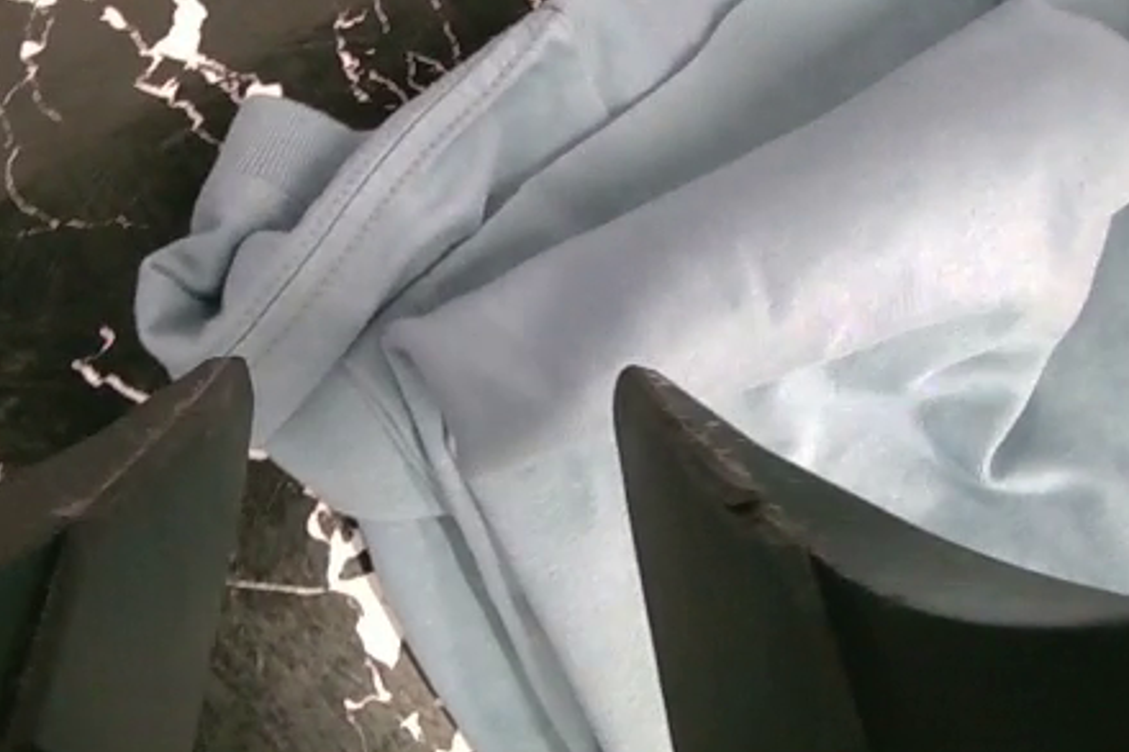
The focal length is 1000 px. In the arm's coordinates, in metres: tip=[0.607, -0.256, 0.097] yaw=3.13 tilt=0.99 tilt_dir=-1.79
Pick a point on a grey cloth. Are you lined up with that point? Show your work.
Grey cloth: pixel (855, 160)
Where the gripper would land if it went straight down: (364, 386)
Gap right in the image ≈ 0.087 m
Gap up in the image ≈ 0.045 m
Image right, in the arm's axes = (cos(yaw), sin(yaw)) = (cos(3.13), sin(3.13)) = (-1.000, 0.012)
Image up, in the arm's axes = (-sin(yaw), cos(yaw)) = (-0.012, -1.000)
Move = gap right * image right + gap up * image up = 0.087 * (-1.000, 0.012) + 0.045 * (-0.012, -1.000) = (-0.088, -0.044) m
Goal = tip + move = (0.607, -0.256) + (-0.088, -0.044) = (0.519, -0.300) m
Distance to move = sqrt((-0.088)^2 + (-0.044)^2) = 0.098 m
Lined up (within 0.02 m)? 0.098 >= 0.02, so no
